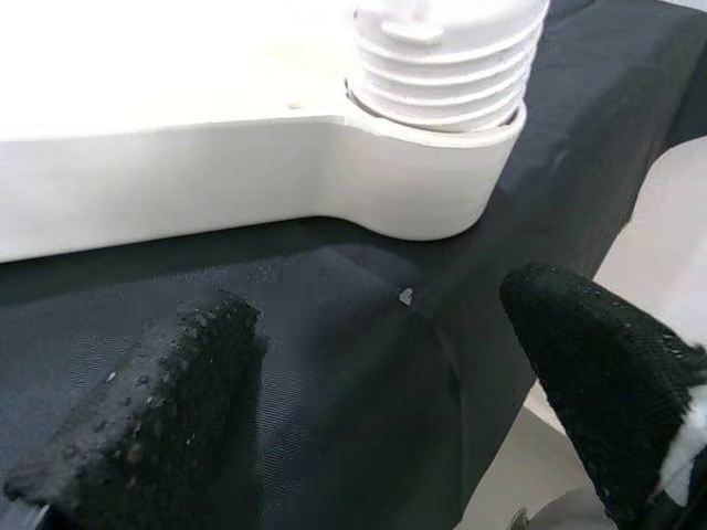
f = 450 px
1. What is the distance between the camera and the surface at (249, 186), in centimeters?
About 12.1 cm from the camera.
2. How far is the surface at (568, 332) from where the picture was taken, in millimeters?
It's about 80 mm away.
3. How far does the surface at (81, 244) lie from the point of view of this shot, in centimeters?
Maybe 11.5 cm.
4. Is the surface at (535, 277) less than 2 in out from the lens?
No.
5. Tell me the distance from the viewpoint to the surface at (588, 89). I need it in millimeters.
The surface at (588, 89) sits about 236 mm away.
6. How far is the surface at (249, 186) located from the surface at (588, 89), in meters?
Around 0.203 m.
